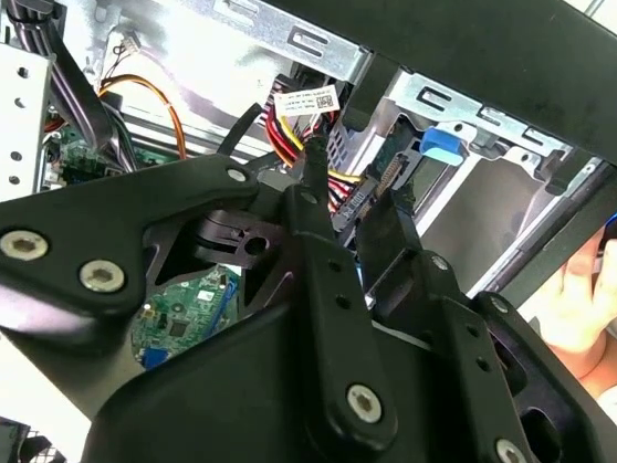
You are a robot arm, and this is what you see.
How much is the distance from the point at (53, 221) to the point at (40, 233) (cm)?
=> approx. 0.3 centimeters
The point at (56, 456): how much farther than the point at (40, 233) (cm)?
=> approx. 28.3 centimeters
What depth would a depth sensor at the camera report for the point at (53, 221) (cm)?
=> approx. 7.1 centimeters
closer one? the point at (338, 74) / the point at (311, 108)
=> the point at (338, 74)
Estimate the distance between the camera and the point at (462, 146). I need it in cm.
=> approx. 17.4 centimeters
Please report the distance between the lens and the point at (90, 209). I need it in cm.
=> approx. 7.6 centimeters
